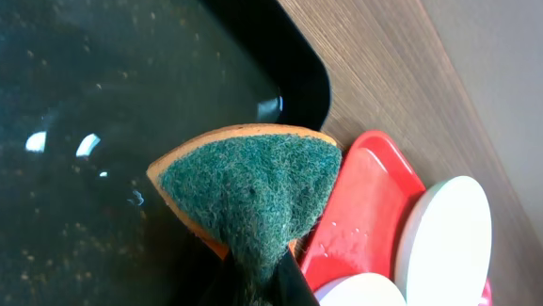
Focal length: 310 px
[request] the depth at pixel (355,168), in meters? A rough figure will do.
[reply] Roughly 0.27 m.
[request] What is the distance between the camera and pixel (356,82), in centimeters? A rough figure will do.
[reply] Roughly 28 cm from the viewpoint.
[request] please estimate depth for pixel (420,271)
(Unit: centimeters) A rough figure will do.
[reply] Its depth is about 33 cm.
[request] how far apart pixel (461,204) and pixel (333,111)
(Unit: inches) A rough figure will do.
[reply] About 9 in apart.
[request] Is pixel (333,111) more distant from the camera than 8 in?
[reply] yes
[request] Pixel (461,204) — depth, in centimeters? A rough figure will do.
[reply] It's 36 cm away.
